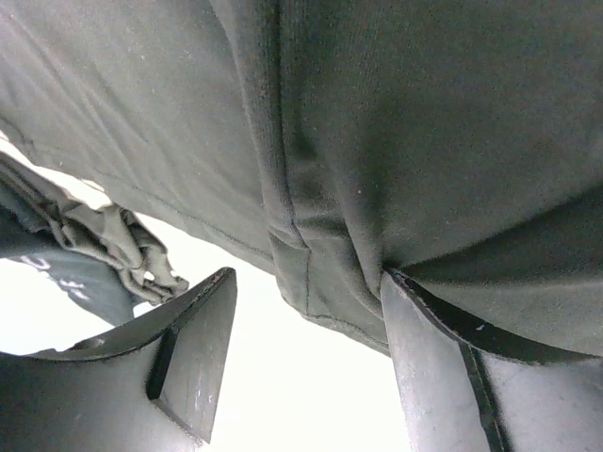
So how far away from us is the spot at pixel (x=229, y=293) in this picture?
A: 0.25m
B: 0.14m
B
So how far away from us is the spot at pixel (x=312, y=299) in this picture?
A: 0.13m
B: 0.09m
C: 0.19m
C
So how far away from us is the spot at pixel (x=35, y=346) in this picture?
A: 0.04m
B: 0.44m
C: 0.09m
D: 0.20m
B
So how far away from us is the spot at pixel (x=518, y=50) in this picture?
A: 0.10m
B: 0.04m
C: 0.07m
D: 0.16m
C
So how far away from us is the spot at pixel (x=44, y=246) in this picture?
A: 0.13m
B: 0.26m
B
So how far away from us is the spot at pixel (x=446, y=223) in this picture?
A: 0.19m
B: 0.06m
C: 0.11m
C
